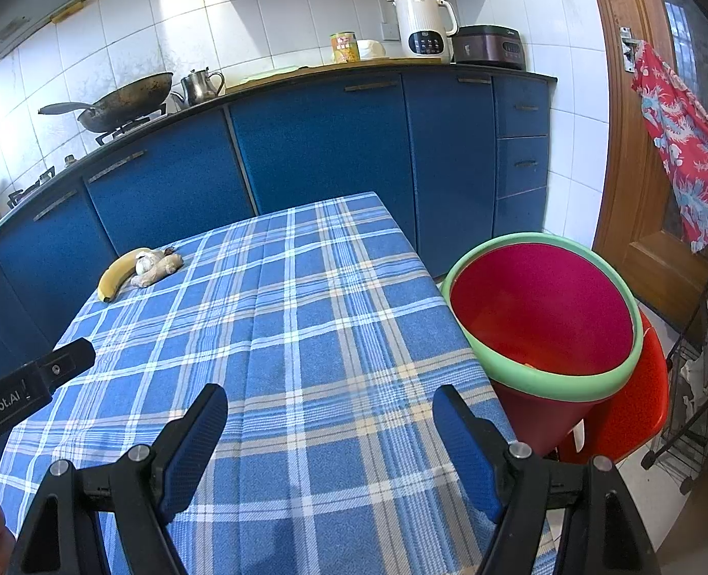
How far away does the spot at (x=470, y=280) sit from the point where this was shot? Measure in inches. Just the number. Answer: 14.9
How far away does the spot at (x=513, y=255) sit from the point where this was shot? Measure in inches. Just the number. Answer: 15.1
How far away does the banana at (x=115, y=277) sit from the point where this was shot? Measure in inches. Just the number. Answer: 16.4
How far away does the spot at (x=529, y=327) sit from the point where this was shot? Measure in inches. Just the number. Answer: 17.2
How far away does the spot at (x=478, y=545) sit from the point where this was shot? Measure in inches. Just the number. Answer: 4.5
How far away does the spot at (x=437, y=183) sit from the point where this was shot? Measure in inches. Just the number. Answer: 36.6
